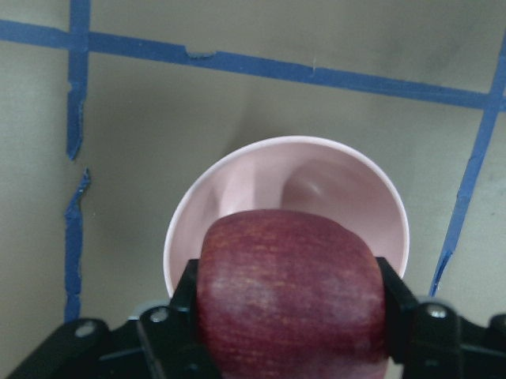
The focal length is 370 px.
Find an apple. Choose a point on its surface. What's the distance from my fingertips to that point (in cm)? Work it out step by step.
Where the fingertips would meet: pixel (286, 277), depth: about 15.9 cm
Apple: pixel (290, 296), depth: about 12.2 cm
Forward = object depth - fingertip depth = 12.2 - 15.9 = -3.7 cm
Right of the fingertips: about -0.1 cm
Down from the fingertips: about -0.3 cm
Straight-line distance = sqrt(forward^2 + right^2 + down^2) = sqrt((-3.7)^2 + (-0.1)^2 + (-0.3)^2) = 3.7 cm
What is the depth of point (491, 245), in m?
0.26
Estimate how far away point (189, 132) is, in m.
0.21
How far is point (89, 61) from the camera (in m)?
0.19
